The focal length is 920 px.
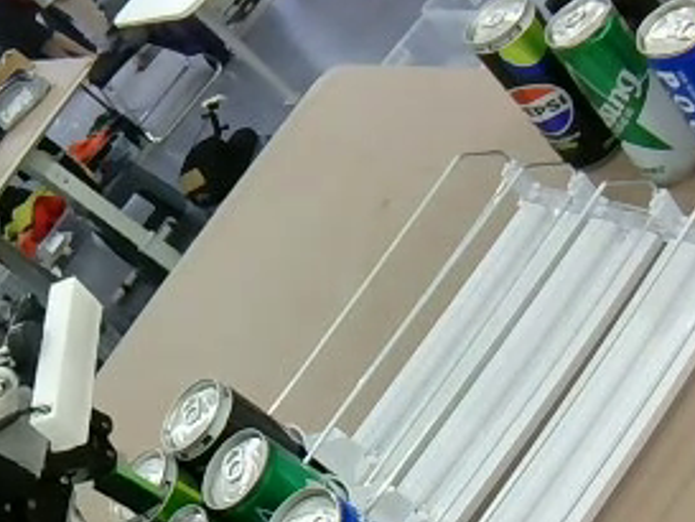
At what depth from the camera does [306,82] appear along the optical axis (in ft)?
11.400

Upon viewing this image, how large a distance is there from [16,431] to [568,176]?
46.6cm

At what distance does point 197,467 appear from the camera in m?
0.561

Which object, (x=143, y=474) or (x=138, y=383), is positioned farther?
(x=138, y=383)

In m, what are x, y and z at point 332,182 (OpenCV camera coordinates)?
(-0.015, -0.082, 0.959)

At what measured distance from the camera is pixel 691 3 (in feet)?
1.672

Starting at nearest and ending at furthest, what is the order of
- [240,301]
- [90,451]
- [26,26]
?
[90,451]
[240,301]
[26,26]

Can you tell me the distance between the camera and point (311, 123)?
1.085 m

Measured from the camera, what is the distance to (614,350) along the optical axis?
21.98 inches

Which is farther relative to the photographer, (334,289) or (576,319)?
(334,289)

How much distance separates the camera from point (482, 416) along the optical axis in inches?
23.59

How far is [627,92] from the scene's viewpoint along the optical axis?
1.881 ft

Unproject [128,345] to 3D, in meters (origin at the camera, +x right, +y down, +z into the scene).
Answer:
(-0.256, 0.096, 1.061)

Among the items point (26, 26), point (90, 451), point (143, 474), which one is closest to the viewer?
point (90, 451)

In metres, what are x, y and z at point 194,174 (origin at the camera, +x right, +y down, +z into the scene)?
(-0.383, -0.224, 2.332)

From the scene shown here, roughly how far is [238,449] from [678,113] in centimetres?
35.4

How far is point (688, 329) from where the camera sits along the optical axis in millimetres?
529

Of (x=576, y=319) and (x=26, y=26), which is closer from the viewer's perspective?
(x=576, y=319)

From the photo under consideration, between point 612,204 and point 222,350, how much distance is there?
43.0 cm

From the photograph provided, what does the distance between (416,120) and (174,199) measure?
2.404 m

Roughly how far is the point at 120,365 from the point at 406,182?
415 mm

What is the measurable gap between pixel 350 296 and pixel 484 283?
0.160m

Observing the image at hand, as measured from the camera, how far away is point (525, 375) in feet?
1.958
